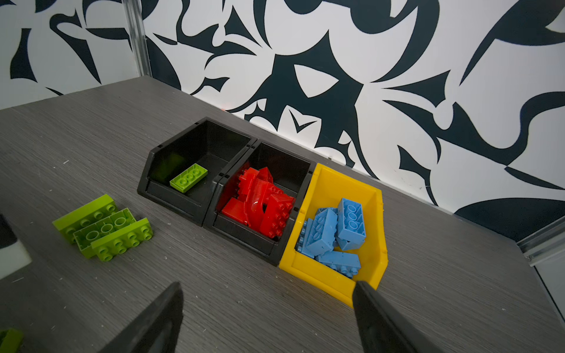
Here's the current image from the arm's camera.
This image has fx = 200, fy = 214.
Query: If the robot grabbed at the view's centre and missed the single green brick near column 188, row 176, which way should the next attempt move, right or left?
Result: left
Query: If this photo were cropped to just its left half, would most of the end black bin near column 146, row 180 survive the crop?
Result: yes
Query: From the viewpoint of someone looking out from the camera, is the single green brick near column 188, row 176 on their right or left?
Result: left
